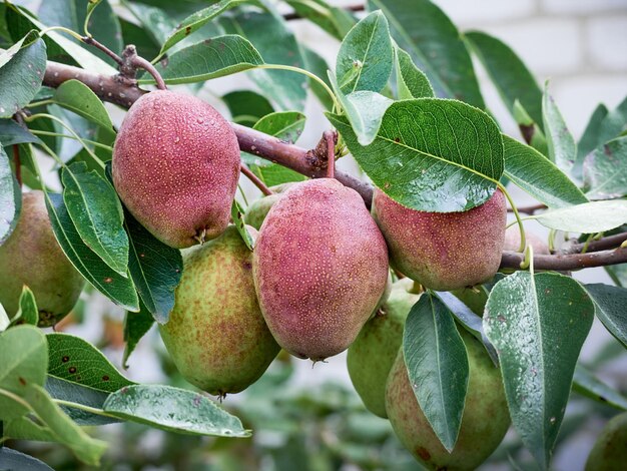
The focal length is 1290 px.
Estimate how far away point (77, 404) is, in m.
0.591
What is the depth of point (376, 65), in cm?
65.8
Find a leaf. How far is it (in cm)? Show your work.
Location: (432, 154)
Edge pixels: (346, 142), (502, 164)
Span in pixels = sqrt((502 - 346)^2 + (164 - 142)^2) = 158 px
Physical span ≈ 7.5 cm
Depth = focal length * physical span / span in pixels = 1290 * 7.5 / 158 = 61.2 cm
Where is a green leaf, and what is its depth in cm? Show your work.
Location: (538, 350)
Edge pixels: (538, 276), (544, 468)
Span in pixels = sqrt((544 - 538)^2 + (468 - 276)^2) = 192 px
Physical span ≈ 9.0 cm
Depth = focal length * physical span / span in pixels = 1290 * 9.0 / 192 = 60.5 cm
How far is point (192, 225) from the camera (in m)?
0.611
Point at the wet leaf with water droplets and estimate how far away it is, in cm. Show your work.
Location: (173, 411)
Edge pixels: (109, 397), (249, 431)
Span in pixels = sqrt((249 - 109)^2 + (431 - 397)^2) = 144 px
Physical span ≈ 6.4 cm
Depth = focal length * physical span / span in pixels = 1290 * 6.4 / 144 = 57.3 cm
